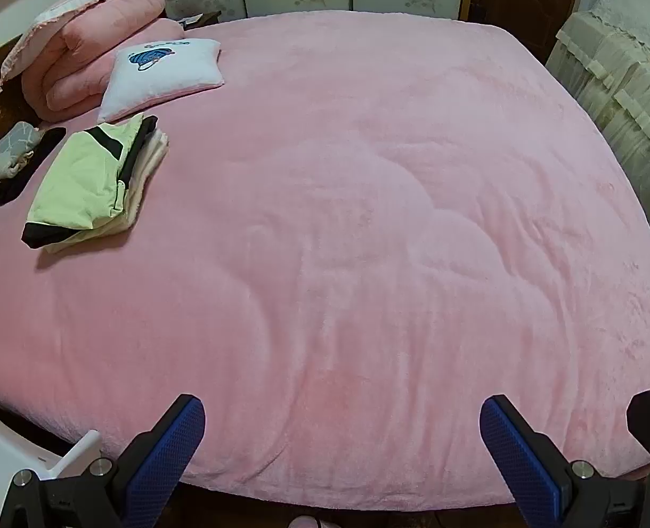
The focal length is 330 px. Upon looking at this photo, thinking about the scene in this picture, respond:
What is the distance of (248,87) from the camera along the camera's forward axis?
30.50 inches

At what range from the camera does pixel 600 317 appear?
36.9cm

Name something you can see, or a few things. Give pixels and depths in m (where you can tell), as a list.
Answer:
- grey cloth [10, 152]
- folded pink quilt [90, 51]
- white pillow [165, 78]: 0.742 m
- pink plush bedspread [367, 221]: 0.484 m

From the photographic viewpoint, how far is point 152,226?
52.4 cm

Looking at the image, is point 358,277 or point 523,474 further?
point 358,277

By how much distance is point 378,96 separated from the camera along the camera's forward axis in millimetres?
691

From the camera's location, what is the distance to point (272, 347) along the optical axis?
0.39m

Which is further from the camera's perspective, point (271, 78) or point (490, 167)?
point (271, 78)

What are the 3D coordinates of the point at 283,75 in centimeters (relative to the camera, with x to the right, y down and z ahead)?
(-11.6, -52.1, 79.4)

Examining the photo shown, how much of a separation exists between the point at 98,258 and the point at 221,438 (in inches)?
15.55

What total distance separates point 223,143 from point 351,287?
428 mm

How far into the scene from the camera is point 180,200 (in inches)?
21.74

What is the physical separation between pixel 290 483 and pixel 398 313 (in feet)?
0.82

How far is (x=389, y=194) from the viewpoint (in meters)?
0.51

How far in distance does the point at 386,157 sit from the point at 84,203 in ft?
1.79

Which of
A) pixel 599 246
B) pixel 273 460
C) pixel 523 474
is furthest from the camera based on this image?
pixel 599 246

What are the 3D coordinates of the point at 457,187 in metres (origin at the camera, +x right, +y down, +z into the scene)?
(0.223, -0.134, 0.516)

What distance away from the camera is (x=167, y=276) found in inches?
18.16
